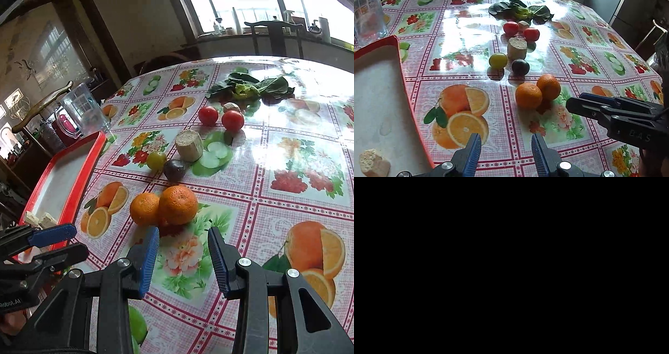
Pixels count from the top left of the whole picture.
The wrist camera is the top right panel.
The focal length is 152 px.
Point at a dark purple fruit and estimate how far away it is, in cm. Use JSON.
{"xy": [520, 67], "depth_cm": 22.0}
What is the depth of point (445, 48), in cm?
24.4
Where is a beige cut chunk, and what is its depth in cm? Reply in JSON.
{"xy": [517, 49], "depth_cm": 23.3}
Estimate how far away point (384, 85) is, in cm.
17.3
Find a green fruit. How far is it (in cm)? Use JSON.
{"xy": [498, 61], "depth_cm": 21.9}
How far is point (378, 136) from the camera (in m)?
0.131
